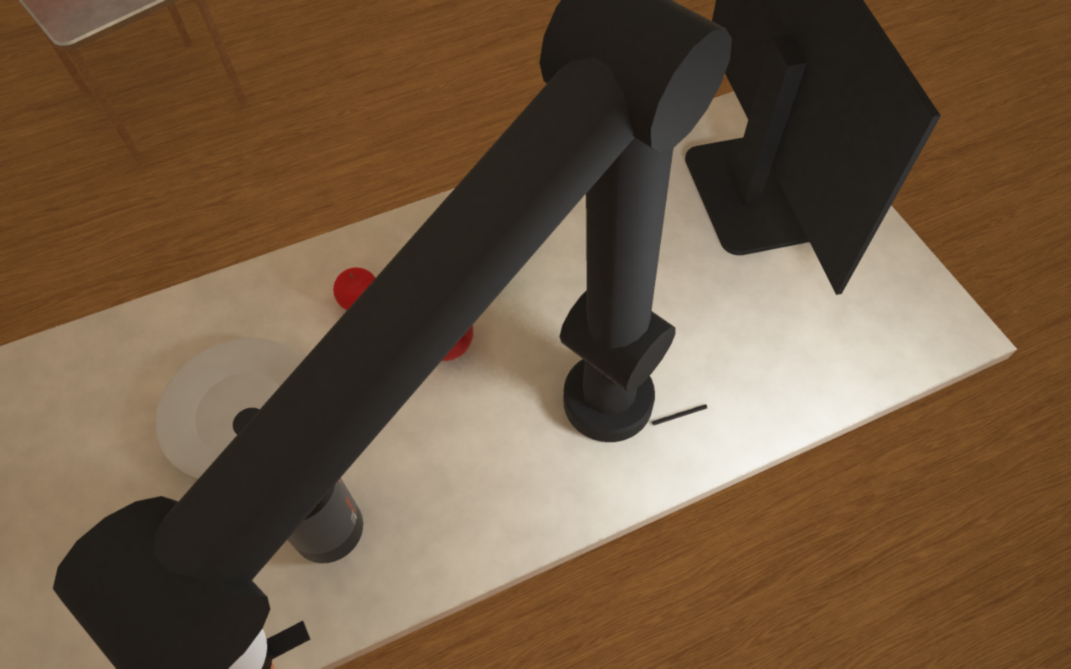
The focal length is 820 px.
The depth of the monitor located at (x=812, y=131) is 104.8 cm.
The range from the camera to pixel (x=904, y=363) is 112.1 cm.
Seen from the camera, of pixel (x=254, y=389) and pixel (x=280, y=650) the further one is pixel (x=254, y=389).
Measured in 3D, the distance from the monitor located at (x=812, y=131) to pixel (x=904, y=363) is 34.3 cm.
In this photo, of pixel (x=724, y=89) and pixel (x=752, y=351), the more distant one is pixel (x=724, y=89).
Measured from the camera, pixel (x=896, y=458) is 205.6 cm away.
Pixel (x=883, y=597) appears at a camera distance of 188.2 cm.
In the real scene, pixel (x=883, y=597) and pixel (x=896, y=458) are separated by 35.6 cm, point to point.
